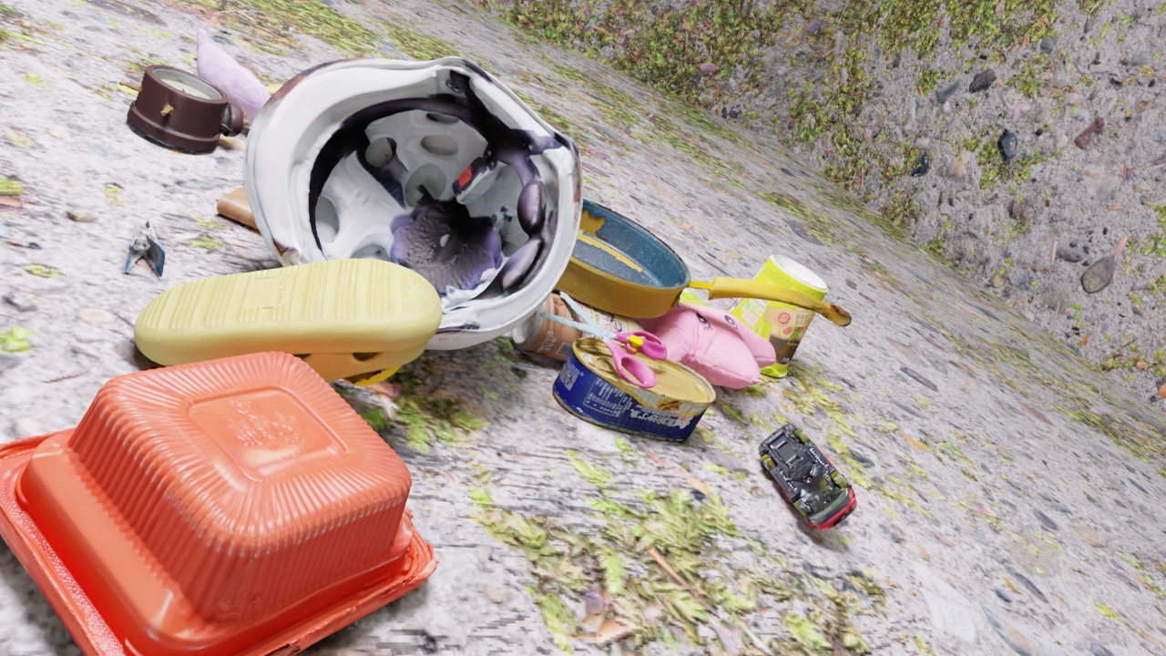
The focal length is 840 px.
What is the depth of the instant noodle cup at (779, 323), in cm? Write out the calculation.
Edges: (812, 270), (761, 373)
True span ≈ 14.1 cm
Apparent span = √((812 − 761)² + (373 − 270)²) = 115 px
Depth = focal length × true span / apparent span = 840 × 14.1 / 115 = 103.0 cm
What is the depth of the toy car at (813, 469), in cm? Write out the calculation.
Edges: (770, 435), (843, 520)
True span ≈ 10.2 cm
Apparent span = √((843 − 770)² + (520 − 435)²) = 112 px
Depth = focal length × true span / apparent span = 840 × 10.2 / 112 = 76.5 cm
